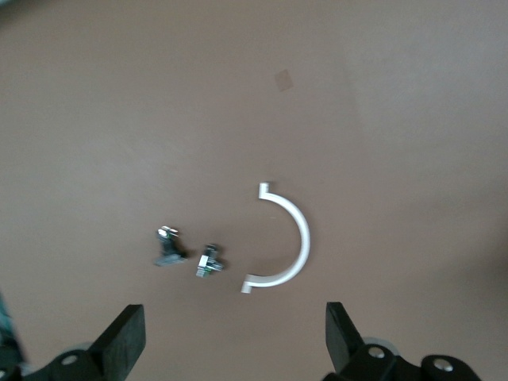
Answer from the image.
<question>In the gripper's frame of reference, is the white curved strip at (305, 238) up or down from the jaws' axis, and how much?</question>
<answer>4.0 cm down</answer>
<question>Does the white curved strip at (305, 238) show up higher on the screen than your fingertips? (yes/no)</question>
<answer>Yes</answer>
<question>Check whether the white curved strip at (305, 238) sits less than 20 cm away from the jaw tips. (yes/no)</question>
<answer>No</answer>
